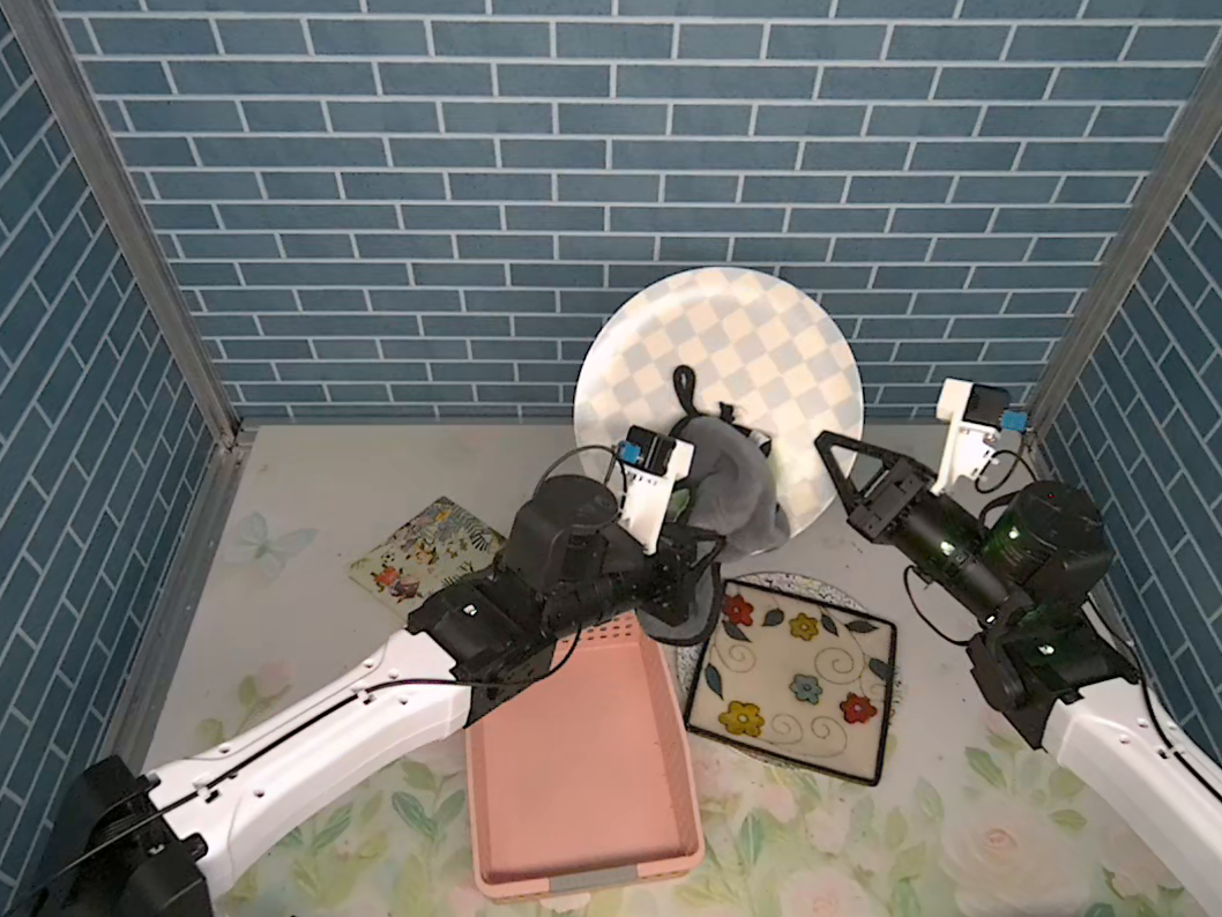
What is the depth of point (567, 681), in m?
0.963
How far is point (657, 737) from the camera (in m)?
0.926
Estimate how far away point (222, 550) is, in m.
1.089
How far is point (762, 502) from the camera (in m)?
0.686
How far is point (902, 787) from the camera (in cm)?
89.7
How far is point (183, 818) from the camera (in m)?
0.428
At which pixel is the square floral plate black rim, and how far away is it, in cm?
(807, 683), 95.6 cm
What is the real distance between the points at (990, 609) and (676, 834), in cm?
40.8
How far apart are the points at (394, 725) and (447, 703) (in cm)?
3.7
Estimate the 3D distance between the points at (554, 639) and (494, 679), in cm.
5.2
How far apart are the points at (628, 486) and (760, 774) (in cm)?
42.8
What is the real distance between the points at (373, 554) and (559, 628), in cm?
53.9
